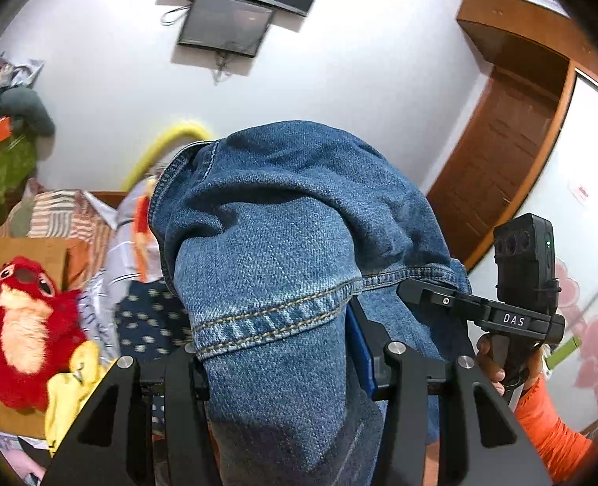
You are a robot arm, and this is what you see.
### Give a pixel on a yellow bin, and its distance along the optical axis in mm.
Can't see any yellow bin.

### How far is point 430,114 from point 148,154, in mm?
2054

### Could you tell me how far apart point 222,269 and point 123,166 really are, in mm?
1422

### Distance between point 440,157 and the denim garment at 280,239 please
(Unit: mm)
2439

